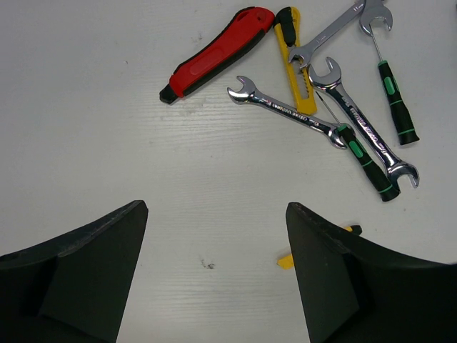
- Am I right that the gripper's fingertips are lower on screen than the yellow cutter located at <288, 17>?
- Yes.
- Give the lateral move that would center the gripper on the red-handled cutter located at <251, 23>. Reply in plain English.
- 3.3 cm to the right or so.
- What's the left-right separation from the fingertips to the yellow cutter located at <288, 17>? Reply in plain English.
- I'd say 7.5 cm to the right.
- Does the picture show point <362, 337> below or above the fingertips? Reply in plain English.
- Point <362, 337> appears below the fingertips in the picture.
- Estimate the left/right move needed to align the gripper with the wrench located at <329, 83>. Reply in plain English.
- Roughly 12.3 cm to the right for the wrench located at <329, 83>.
